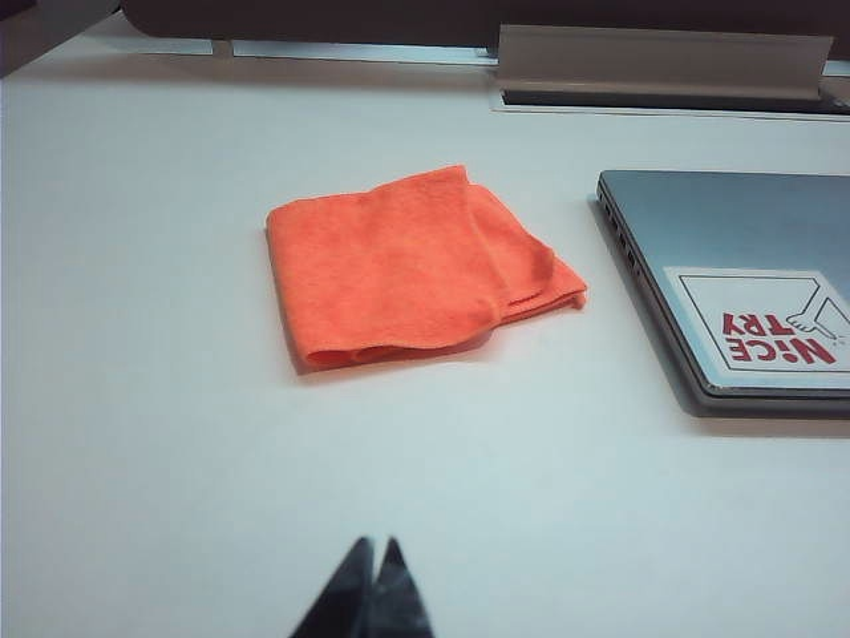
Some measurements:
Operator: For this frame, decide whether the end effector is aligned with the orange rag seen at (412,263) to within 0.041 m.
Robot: no
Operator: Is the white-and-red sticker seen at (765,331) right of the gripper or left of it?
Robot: right
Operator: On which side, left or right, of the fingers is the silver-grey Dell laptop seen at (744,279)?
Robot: right
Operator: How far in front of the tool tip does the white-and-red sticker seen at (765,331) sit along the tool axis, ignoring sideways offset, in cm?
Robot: 19.8 cm
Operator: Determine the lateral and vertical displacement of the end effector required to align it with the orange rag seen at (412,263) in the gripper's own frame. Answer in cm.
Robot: left 0.7 cm / down 6.3 cm
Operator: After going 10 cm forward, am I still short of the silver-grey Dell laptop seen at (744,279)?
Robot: yes
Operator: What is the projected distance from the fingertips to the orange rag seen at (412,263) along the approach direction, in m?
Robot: 0.261 m
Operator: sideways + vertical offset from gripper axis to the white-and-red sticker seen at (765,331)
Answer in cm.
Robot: right 17.1 cm / down 7.2 cm
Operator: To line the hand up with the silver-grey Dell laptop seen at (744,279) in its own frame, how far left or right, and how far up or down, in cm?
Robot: right 17.9 cm / down 6.5 cm
